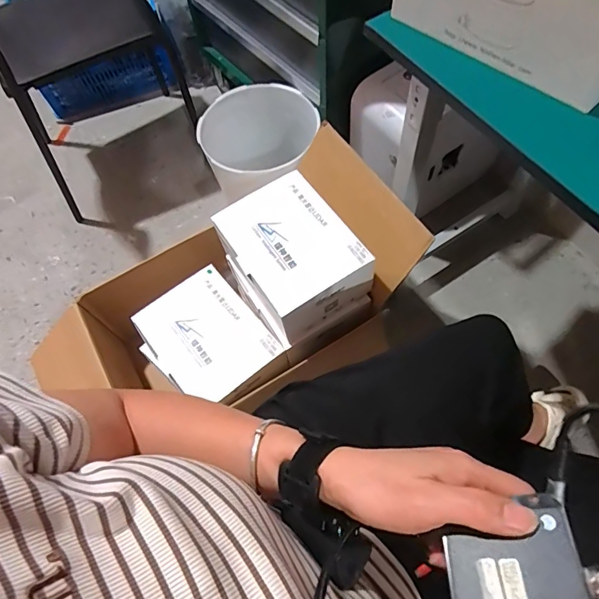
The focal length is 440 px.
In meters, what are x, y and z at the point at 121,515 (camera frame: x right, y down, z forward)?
(-0.085, 0.103, 0.212)

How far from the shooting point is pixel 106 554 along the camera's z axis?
203 mm

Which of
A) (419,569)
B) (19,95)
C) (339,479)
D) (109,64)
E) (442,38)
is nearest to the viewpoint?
(339,479)

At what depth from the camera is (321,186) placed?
2.990 feet

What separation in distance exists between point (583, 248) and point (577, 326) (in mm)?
245

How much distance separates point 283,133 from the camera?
120.0 cm

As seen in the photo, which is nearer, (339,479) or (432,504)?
(432,504)

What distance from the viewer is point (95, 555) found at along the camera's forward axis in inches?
7.89

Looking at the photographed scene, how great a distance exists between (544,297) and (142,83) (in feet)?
4.727

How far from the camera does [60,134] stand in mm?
1570

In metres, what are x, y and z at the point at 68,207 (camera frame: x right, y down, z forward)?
(-0.734, -0.292, 1.407)

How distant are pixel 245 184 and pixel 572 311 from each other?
893mm

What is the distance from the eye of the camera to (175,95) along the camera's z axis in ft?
4.997

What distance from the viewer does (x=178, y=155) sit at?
1426 millimetres

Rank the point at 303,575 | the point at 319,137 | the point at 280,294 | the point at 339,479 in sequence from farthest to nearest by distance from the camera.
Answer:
the point at 319,137, the point at 280,294, the point at 339,479, the point at 303,575

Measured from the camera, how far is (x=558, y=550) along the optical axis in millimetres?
238

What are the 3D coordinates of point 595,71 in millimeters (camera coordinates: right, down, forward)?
(290, -223, 435)

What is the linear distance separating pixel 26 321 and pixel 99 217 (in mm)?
381

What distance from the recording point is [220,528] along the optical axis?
0.232 meters

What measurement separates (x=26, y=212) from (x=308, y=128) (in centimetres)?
93.8

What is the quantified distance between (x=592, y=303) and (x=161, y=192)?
1284 millimetres

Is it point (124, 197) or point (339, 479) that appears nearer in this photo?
point (339, 479)

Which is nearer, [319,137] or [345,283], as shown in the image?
[345,283]
